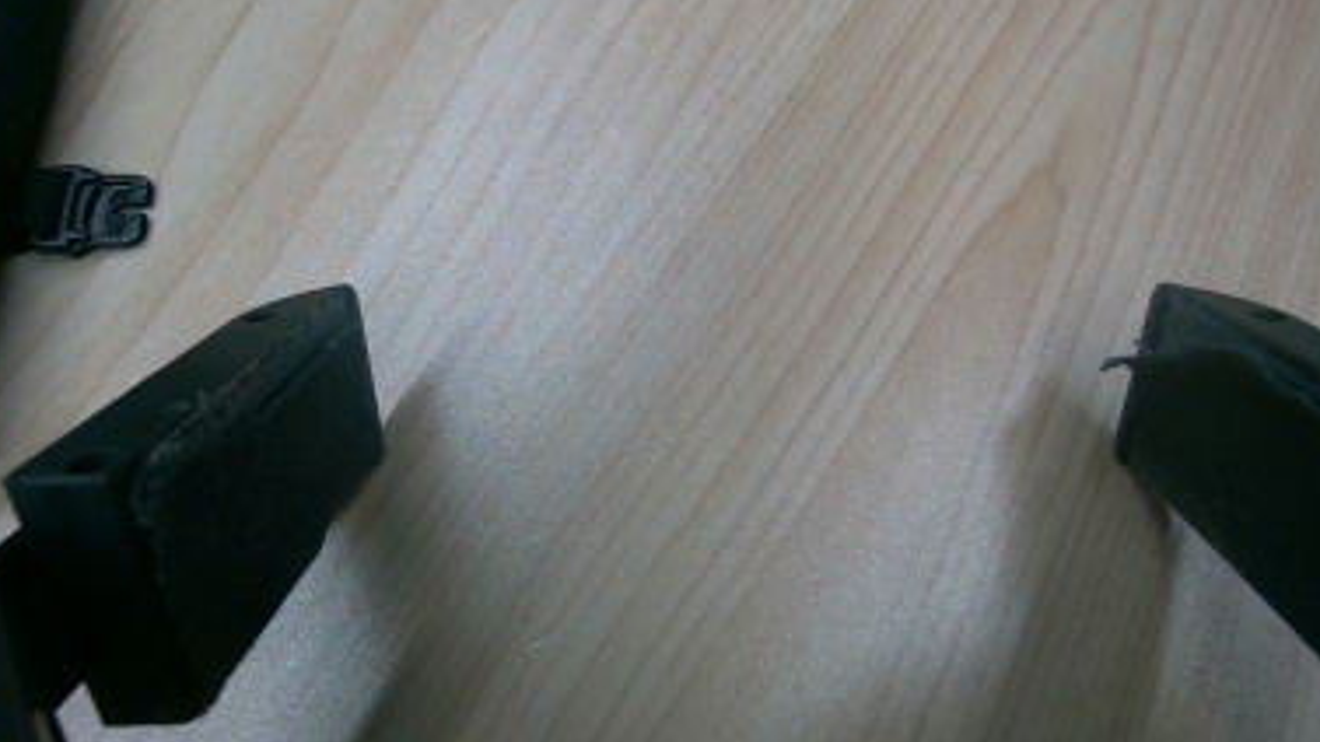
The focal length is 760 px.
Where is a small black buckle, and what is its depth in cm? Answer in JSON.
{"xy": [85, 208], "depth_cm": 10.6}
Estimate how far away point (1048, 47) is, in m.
0.121
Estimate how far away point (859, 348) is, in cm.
10.1
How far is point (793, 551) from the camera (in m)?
0.091
